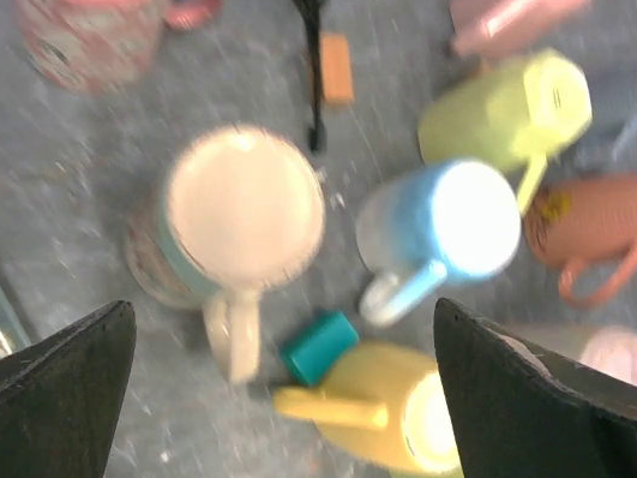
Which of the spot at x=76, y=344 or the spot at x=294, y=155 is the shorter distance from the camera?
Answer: The spot at x=76, y=344.
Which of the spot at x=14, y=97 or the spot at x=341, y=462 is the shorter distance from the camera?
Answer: The spot at x=14, y=97.
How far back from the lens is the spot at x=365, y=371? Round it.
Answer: About 33 centimetres.
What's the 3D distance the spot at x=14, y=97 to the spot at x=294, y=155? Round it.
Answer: About 20 centimetres.
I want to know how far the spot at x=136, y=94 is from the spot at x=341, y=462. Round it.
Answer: About 30 centimetres.
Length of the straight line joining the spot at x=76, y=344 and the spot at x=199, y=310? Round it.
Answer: About 25 centimetres.
